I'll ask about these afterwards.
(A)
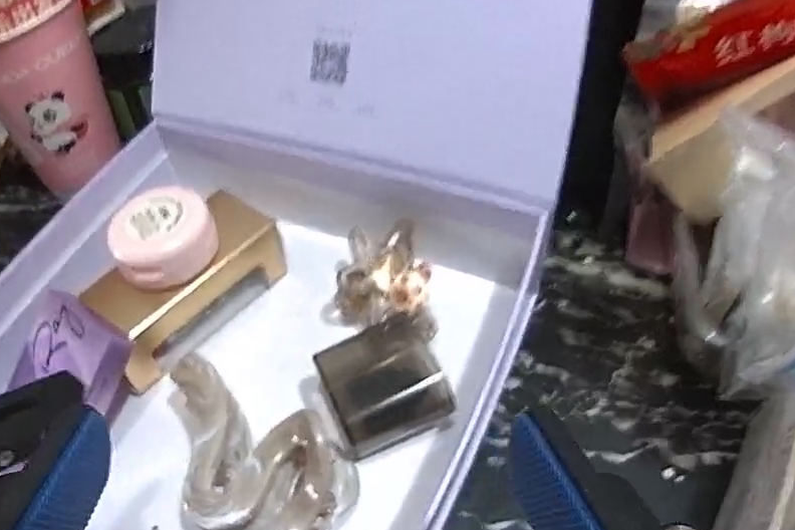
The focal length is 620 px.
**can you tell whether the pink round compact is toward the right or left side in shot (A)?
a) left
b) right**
a) left

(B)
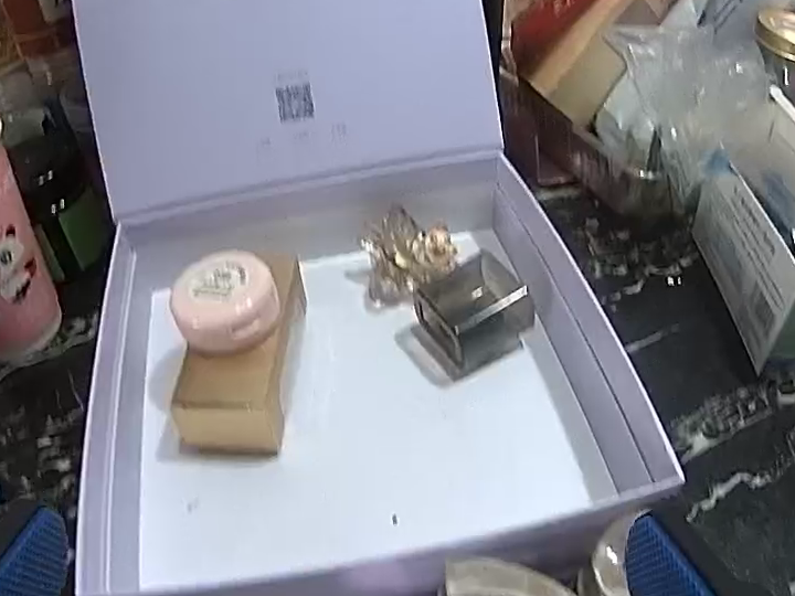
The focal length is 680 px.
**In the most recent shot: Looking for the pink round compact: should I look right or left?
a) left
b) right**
a) left

